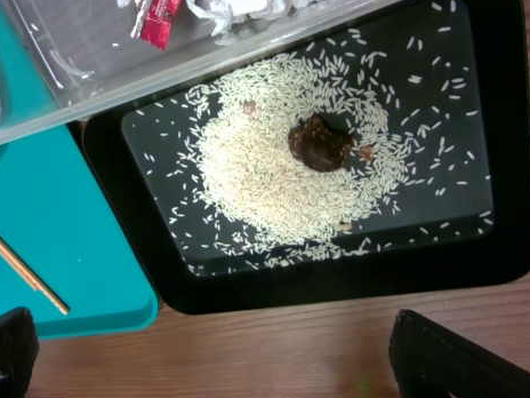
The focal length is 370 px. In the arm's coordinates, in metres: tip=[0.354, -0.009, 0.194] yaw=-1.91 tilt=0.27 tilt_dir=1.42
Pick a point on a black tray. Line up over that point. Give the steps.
Black tray: pixel (487, 259)
Going straight down, the gripper lands at: (284, 119)
Offset right in the picture ≈ 0.147 m
Offset up in the picture ≈ -0.082 m
Picture right, in the arm's axes = (cos(yaw), sin(yaw)) = (cos(-1.91), sin(-1.91)) = (-0.333, -0.943)
Picture up, in the arm's axes = (-sin(yaw), cos(yaw)) = (0.943, -0.333)
Move = offset right × picture right + offset up × picture up = 0.147 × (-0.333, -0.943) + (-0.082) × (0.943, -0.333) = (-0.126, -0.111) m
New position = tip + move = (0.354, -0.009) + (-0.126, -0.111) = (0.228, -0.120) m
Length of the move = √((-0.126)² + (-0.111)²) = 0.168 m
Lined up already (within 0.02 m)? 0.168 ≥ 0.02, so no
